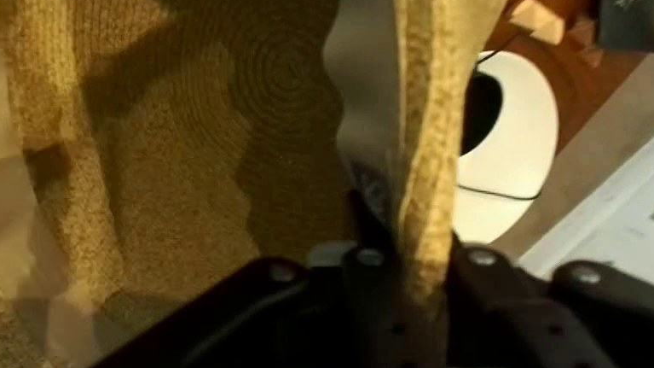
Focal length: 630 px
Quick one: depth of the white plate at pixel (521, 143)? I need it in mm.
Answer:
Approximately 727 millimeters
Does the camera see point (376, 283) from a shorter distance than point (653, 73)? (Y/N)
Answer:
Y
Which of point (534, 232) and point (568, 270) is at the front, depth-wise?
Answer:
Point (568, 270)
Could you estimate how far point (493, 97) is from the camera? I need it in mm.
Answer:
Approximately 683 millimeters
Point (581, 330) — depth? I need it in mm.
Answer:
Approximately 102 millimeters
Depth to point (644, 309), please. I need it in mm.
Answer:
Approximately 115 millimeters
